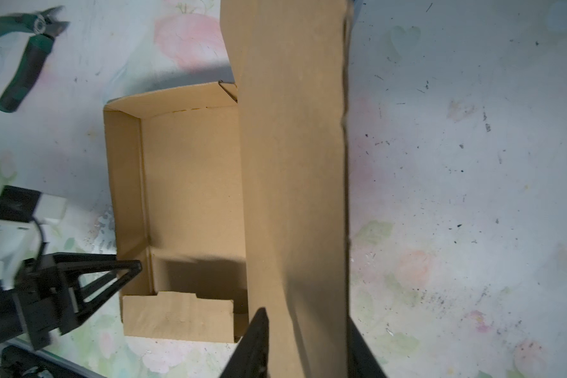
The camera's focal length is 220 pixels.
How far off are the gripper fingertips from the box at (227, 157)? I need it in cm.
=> From the end effector fingertips to the box it is 23.8 cm.
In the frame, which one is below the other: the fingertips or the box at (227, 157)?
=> The fingertips appear below the box at (227, 157) in the frame.
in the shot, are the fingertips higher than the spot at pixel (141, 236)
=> No.
